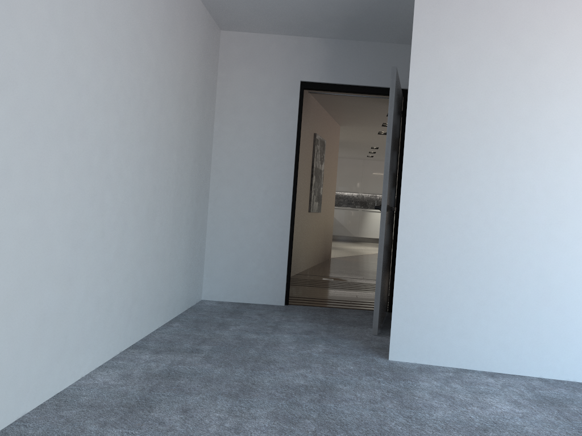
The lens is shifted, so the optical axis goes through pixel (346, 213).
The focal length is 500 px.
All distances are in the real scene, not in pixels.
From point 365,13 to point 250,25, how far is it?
3.62 ft

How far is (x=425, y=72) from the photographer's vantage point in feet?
10.3

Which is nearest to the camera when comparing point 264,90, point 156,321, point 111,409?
point 111,409

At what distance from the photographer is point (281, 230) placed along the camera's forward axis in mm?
4634

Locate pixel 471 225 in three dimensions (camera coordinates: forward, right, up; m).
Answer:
(3.09, 0.78, -0.07)

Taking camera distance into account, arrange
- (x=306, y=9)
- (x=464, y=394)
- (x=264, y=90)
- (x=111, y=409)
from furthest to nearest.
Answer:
1. (x=264, y=90)
2. (x=306, y=9)
3. (x=464, y=394)
4. (x=111, y=409)

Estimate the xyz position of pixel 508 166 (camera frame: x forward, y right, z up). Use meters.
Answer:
(3.06, 1.00, 0.28)

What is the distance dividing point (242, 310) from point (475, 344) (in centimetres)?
209

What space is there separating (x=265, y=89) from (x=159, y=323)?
2.29m

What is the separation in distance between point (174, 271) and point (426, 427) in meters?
2.36

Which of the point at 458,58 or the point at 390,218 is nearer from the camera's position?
the point at 458,58

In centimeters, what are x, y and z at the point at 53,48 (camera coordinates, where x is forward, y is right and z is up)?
(205, -120, 68)

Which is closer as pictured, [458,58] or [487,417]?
[487,417]

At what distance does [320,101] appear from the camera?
24.1 ft

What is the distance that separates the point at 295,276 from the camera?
6.66 m

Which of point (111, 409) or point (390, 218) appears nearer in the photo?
point (111, 409)

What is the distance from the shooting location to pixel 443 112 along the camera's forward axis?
3.12 metres

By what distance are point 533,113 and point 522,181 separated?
0.42 m

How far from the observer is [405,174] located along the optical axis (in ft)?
10.3

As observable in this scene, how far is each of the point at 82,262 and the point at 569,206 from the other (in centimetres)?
270

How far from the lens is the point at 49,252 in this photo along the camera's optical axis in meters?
2.13

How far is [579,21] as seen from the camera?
9.85ft

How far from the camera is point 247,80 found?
462 cm
